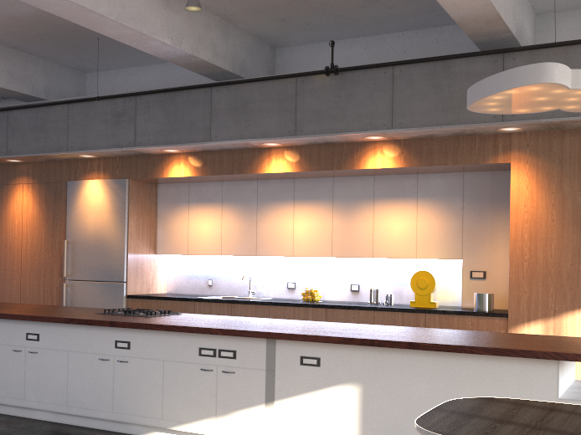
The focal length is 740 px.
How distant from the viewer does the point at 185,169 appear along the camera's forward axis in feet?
28.1

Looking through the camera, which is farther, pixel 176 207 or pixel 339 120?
pixel 176 207

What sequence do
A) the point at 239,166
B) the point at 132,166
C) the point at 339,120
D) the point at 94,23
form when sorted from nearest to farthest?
the point at 94,23 < the point at 339,120 < the point at 239,166 < the point at 132,166

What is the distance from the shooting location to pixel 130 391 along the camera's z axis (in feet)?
20.1

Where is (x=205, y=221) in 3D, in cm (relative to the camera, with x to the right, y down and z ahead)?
(-104, 5, 905)

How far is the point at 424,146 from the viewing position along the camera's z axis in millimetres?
7287

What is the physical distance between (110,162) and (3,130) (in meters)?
1.44

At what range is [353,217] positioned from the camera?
8.17m

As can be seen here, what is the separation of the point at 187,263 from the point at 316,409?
443 centimetres

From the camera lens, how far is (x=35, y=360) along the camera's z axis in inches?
260

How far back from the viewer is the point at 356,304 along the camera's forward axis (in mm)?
7860

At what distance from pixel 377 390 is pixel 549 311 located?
2318 millimetres

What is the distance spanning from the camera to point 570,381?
16.8ft

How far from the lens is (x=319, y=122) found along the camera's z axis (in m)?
7.27

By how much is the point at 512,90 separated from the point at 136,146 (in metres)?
4.59

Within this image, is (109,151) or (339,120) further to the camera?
(109,151)

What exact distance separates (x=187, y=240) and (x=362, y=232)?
231cm

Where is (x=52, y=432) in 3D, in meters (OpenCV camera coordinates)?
(-2.01, 1.82, 6.17)

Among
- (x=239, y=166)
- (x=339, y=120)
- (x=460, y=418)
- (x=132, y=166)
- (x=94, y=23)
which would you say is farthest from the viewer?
(x=132, y=166)

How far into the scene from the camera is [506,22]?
6.19 meters

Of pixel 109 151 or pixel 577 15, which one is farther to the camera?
pixel 109 151

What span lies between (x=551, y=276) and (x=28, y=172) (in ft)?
21.7

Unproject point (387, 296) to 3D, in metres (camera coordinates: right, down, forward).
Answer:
(1.03, 0.84, 7.87)
